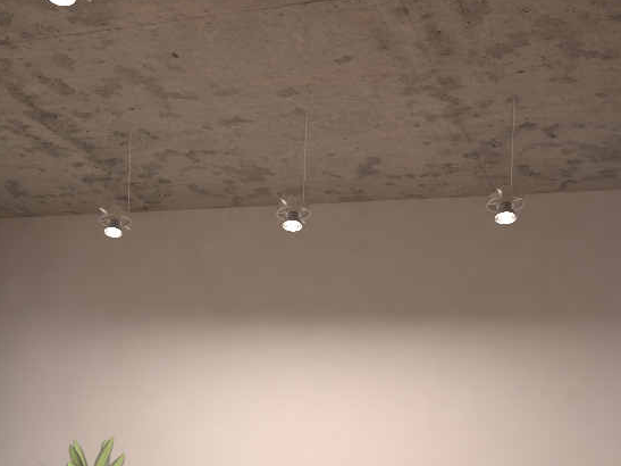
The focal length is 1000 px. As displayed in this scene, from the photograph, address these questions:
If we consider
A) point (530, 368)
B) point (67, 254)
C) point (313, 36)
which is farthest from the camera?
point (67, 254)

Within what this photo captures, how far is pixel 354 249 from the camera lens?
15.7 ft

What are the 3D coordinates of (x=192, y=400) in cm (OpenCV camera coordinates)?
(-57, 81, 479)

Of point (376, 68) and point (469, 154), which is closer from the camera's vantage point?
point (376, 68)

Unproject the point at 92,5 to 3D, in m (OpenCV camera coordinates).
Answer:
(-0.74, -0.76, 3.54)

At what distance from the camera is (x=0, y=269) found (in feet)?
18.2

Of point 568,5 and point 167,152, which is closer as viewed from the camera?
point 568,5

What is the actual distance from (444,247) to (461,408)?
0.76m

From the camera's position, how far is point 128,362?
501cm

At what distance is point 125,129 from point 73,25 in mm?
786

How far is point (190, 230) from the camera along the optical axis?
5163 millimetres

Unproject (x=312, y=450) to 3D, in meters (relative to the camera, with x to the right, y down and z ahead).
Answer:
(0.01, 0.98, 4.47)

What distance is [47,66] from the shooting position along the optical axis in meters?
3.97

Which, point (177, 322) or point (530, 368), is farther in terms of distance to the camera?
point (177, 322)

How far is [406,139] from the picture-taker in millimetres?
4195

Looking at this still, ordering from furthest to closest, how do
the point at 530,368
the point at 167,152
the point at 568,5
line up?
the point at 167,152 > the point at 530,368 > the point at 568,5

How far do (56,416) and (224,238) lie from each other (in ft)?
4.14

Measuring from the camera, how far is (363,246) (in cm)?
476

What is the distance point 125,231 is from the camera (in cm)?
531

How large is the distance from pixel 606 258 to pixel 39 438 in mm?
2906

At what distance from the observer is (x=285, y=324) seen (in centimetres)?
476

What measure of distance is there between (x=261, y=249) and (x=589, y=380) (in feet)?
5.58

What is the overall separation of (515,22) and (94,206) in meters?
2.71
